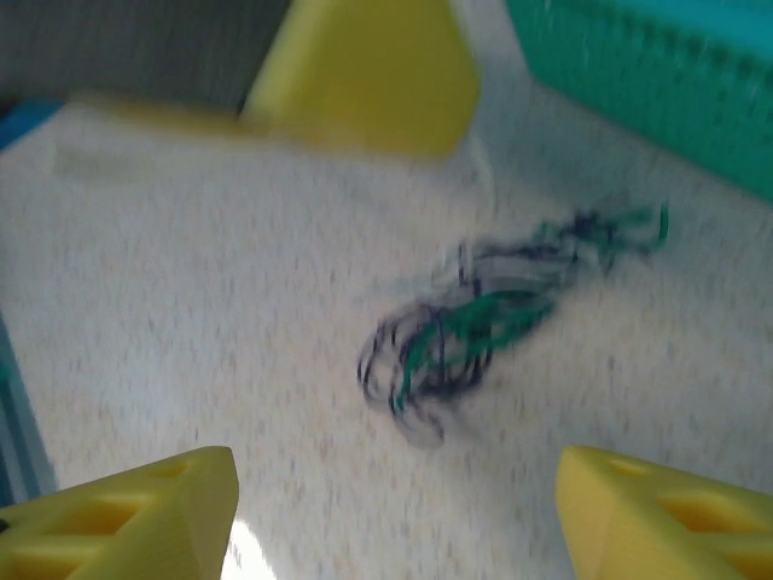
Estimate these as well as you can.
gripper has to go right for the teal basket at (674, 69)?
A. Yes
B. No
A
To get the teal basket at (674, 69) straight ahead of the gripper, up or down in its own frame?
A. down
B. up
B
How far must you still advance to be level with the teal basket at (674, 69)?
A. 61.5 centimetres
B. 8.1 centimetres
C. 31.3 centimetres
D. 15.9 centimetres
D
